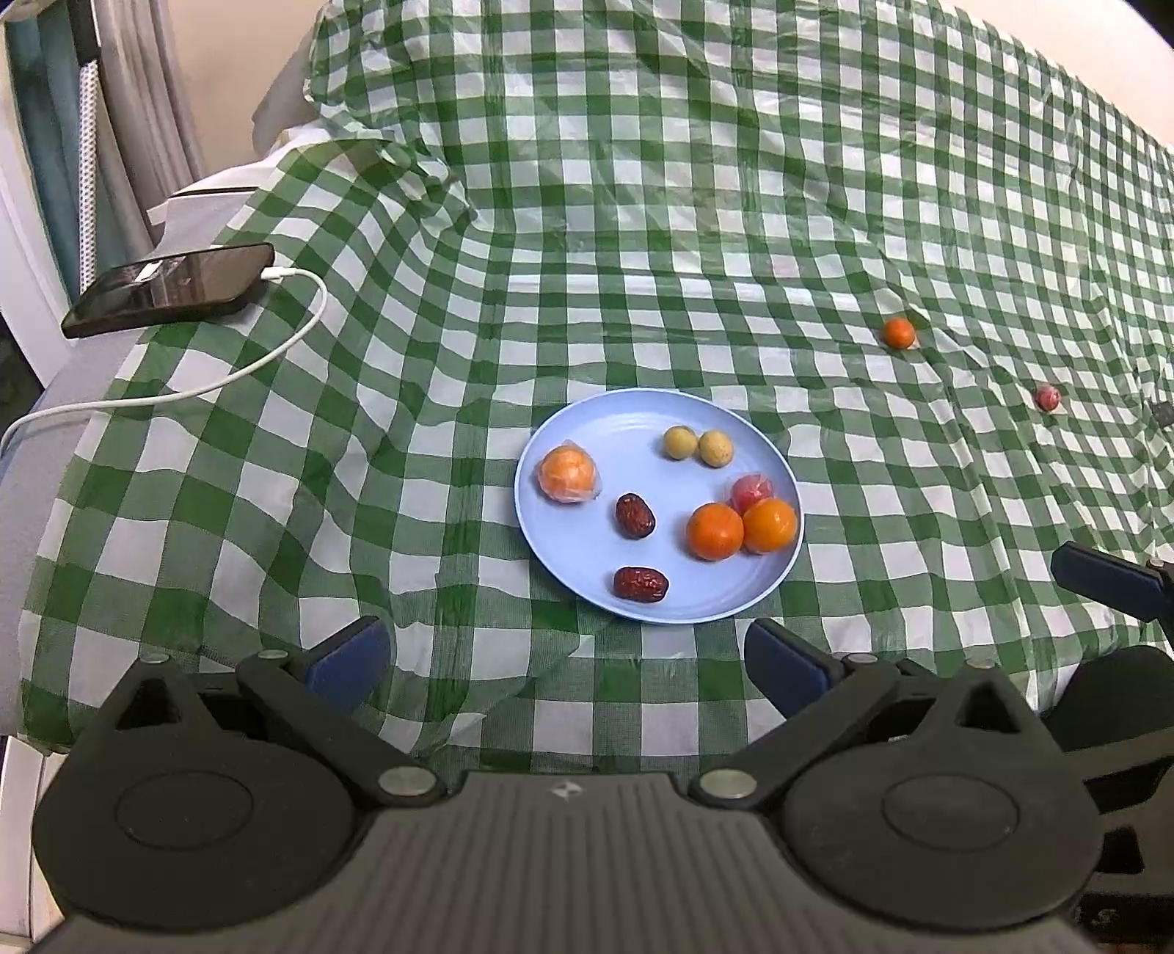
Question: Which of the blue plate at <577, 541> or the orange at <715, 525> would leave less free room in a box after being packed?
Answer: the blue plate

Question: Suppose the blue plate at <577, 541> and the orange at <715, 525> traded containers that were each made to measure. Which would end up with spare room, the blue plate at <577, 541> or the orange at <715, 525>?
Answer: the orange

